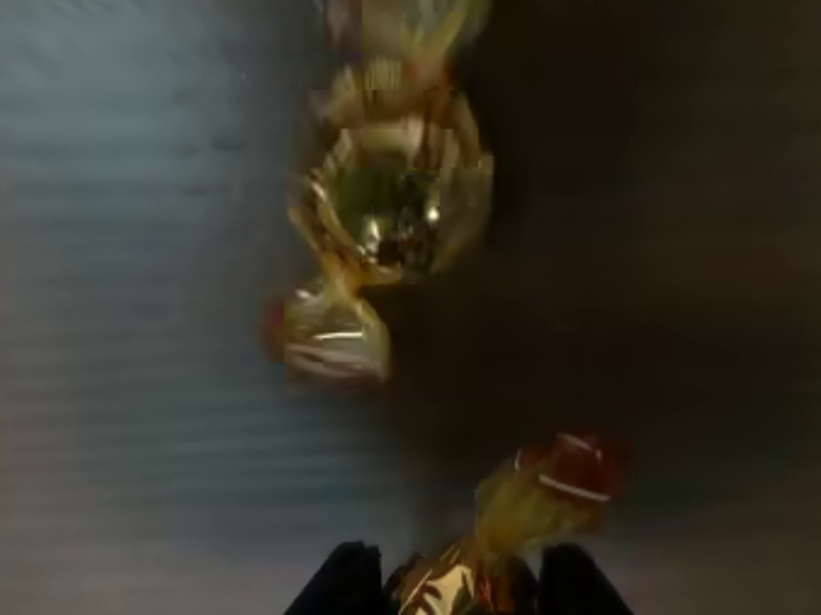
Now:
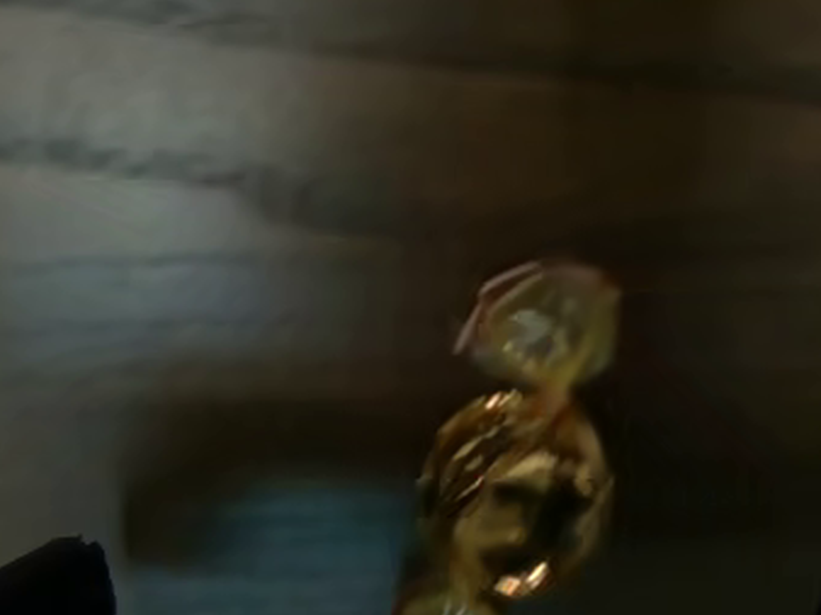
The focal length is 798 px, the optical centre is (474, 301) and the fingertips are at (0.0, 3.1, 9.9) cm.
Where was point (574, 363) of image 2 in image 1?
[450, 25]
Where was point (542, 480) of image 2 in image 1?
[412, 144]
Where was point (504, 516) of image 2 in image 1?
[374, 192]
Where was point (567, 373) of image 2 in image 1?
[443, 38]
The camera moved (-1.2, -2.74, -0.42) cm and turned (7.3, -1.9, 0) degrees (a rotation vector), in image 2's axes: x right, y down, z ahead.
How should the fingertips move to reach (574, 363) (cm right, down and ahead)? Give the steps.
In image 1: (450, 25)
Lens distortion: small
Without the rotation = (450, 25) rotated by (-7.3, 1.9, 0) degrees = (477, 135)
Disparity in y = 135 - 363 = -228 px
Pixels from centre = 135 - 301 = -166 px
Depth = (focal length * move down - pixels from centre * move ahead) / disparity = (798 * (-2.74) - (-166) * (-0.42)) / (-228) = (-2186.52 - 69.72) / (-228) = -2256.24 / (-228) = 9.9 cm
Right of the camera = (x - centre x) * depth / focal length = (574 - 474) * 9.9 / 798 = 1.2 cm
Down from the camera = (y - centre y) * depth / focal length = (363 - 301) * 9.9 / 798 = 0.8 cm
From the fingertips = (right, down, depth) - fingertips = (1.2, 0.8, 9.9) - (0.0, 3.1, 9.9) = (1.2, -2.3, 0.0) cm
Between the fingers? no
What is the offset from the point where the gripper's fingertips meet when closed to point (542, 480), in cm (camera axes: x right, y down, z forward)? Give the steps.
In image 1: (412, 144)
Lens distortion: small
Without the rotation = (412, 144) rotated by (-7.3, 1.9, 0) degrees = (439, 248)
Disparity in y = 248 - 480 = -232 px
Pixels from centre = 248 - 301 = -53 px
Depth = (focal length * move down - pixels from centre * move ahead) / disparity = (798 * (-2.74) - (-53) * (-0.42)) / (-232) = (-2186.52 - 22.26) / (-232) = -2208.78 / (-232) = 9.5 cm
Right of the camera = (x - centre x) * depth / focal length = (542 - 474) * 9.5 / 798 = 0.8 cm
Down from the camera = (y - centre y) * depth / focal length = (480 - 301) * 9.5 / 798 = 2.1 cm
From the fingertips = (right, down, depth) - fingertips = (0.8, 2.1, 9.5) - (0.0, 3.1, 9.9) = (0.8, -1.0, -0.4) cm
Between the fingers? maybe
